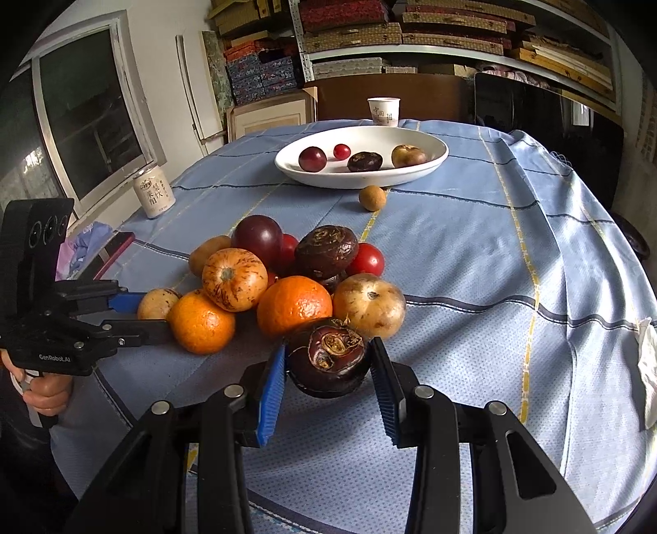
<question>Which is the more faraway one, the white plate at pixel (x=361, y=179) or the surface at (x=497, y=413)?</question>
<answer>The white plate at pixel (x=361, y=179)</answer>
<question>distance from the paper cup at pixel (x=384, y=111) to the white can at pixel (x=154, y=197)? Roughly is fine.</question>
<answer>49 cm</answer>
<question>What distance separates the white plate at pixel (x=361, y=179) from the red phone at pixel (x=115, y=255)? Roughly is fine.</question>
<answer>39 cm</answer>
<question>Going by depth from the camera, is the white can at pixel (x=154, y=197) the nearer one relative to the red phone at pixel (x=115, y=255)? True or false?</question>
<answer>False</answer>
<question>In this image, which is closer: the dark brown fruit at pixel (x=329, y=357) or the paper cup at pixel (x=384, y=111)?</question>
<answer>The dark brown fruit</answer>
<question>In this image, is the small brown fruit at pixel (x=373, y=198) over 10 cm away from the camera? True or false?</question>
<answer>True</answer>
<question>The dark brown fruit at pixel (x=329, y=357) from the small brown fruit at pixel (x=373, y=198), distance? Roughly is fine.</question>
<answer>19 cm</answer>
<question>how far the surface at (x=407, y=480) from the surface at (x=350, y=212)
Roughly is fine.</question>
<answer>24 cm</answer>
